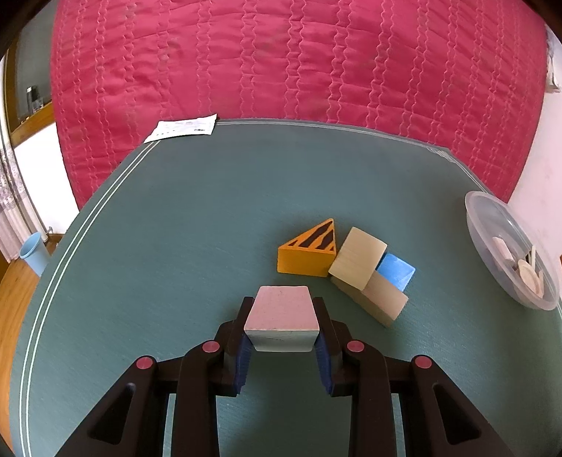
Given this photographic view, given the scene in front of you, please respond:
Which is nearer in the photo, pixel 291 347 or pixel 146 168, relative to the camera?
pixel 291 347

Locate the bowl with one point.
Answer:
(479, 221)

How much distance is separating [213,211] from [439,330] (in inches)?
9.55

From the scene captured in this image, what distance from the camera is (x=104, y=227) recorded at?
0.670 ft

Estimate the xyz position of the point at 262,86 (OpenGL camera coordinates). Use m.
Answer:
(-0.043, 0.318, -0.436)

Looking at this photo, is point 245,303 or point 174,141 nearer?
point 245,303

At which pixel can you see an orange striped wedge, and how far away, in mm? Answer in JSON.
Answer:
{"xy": [309, 250], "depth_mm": 157}

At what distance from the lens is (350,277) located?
0.16m

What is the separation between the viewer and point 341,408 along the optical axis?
10.3 centimetres

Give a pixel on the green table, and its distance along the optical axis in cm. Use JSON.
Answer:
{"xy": [173, 243], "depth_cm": 19.5}

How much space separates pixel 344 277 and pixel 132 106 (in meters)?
0.60

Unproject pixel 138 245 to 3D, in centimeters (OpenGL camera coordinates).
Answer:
(-13.8, -1.4, -19.0)

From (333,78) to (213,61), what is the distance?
270 mm

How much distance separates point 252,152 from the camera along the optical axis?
339 mm

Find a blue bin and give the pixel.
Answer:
[35, 252]

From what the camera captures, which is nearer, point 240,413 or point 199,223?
point 240,413

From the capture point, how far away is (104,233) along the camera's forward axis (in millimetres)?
197

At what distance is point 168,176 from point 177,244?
13.8 centimetres

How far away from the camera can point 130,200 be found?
0.24 metres

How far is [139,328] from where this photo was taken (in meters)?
0.13

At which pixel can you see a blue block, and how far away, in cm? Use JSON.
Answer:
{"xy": [396, 271], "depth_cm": 16.8}

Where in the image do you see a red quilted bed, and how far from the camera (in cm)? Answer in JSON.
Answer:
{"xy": [284, 58], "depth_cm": 39.6}

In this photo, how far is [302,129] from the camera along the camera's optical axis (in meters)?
0.43
